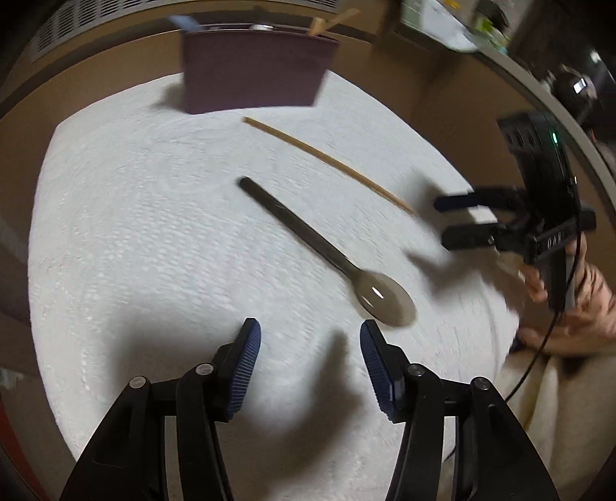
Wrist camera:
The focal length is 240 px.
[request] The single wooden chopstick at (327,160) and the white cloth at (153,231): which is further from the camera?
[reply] the single wooden chopstick
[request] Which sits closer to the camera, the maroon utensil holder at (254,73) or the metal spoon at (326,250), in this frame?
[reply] the metal spoon
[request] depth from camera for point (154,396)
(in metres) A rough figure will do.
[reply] 0.06 m
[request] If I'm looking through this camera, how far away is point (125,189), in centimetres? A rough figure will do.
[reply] 14 cm
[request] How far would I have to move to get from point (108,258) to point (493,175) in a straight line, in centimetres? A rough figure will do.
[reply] 99 cm
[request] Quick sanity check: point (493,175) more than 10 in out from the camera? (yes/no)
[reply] yes
